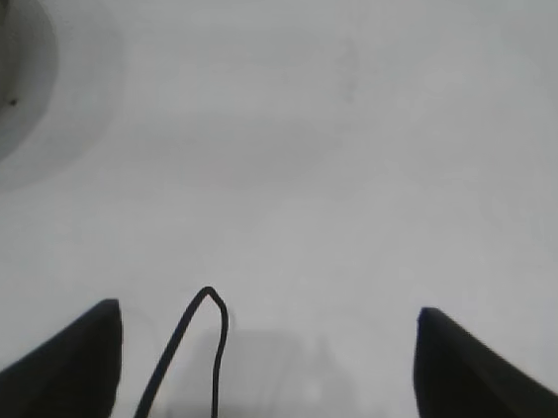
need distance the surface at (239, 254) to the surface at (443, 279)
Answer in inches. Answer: It comes to 6.0in.
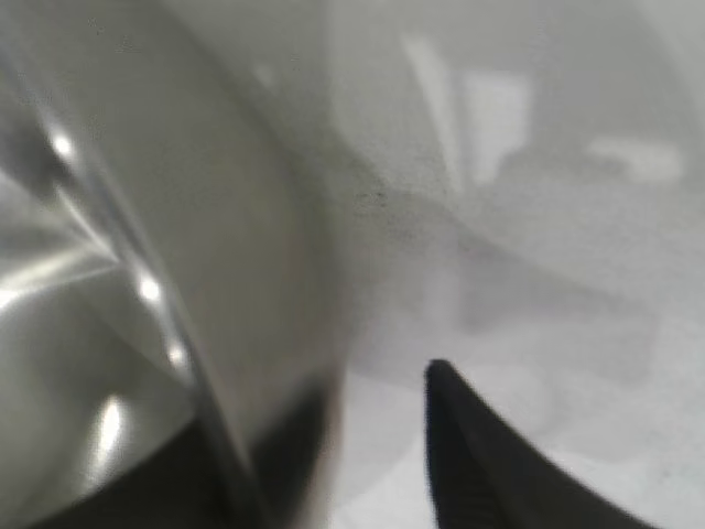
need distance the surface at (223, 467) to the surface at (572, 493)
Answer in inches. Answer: It comes to 1.9in.
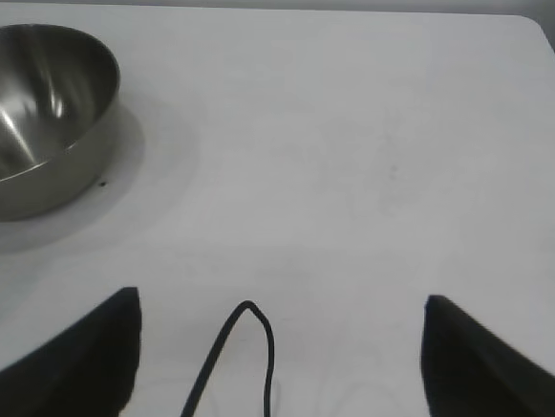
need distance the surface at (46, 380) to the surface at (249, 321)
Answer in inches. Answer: It comes to 10.8in.
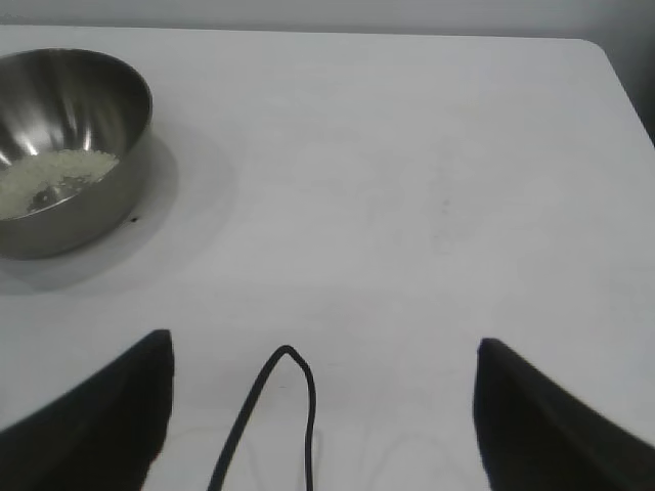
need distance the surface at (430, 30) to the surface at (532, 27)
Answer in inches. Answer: It comes to 4.9in.
